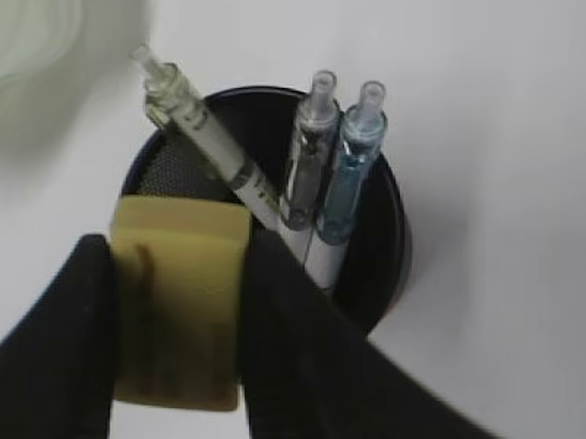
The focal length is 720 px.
- required jaw opening for the yellow eraser at (x=177, y=249): 1.7 cm
- the yellow eraser at (x=177, y=249) max extent: 3.3 cm
- camera-to-pen at (x=172, y=100) distance: 20.2 cm
